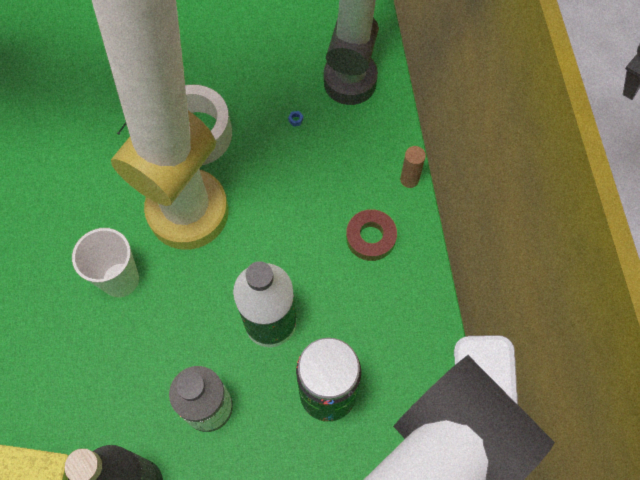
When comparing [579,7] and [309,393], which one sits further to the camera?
[579,7]

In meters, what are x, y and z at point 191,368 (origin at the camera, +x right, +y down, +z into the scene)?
(-0.148, 0.148, 0.853)

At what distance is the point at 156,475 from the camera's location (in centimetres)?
87.1

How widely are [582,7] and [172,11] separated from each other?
1629mm

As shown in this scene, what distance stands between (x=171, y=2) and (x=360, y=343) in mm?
528

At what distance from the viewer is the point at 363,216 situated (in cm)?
101.6

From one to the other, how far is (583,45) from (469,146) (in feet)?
2.823

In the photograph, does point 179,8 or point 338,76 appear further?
point 179,8

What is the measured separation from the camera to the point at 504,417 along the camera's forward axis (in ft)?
1.656

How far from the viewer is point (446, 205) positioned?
1.463 m

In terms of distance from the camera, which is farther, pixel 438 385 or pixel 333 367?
pixel 333 367

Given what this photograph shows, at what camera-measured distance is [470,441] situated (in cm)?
49.1

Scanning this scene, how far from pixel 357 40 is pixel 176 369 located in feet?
1.620

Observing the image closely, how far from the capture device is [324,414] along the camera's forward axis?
874 millimetres

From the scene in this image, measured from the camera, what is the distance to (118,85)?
68.8 centimetres

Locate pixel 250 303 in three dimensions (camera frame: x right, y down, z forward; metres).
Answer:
(-0.078, 0.072, 0.835)

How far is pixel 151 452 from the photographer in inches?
36.08
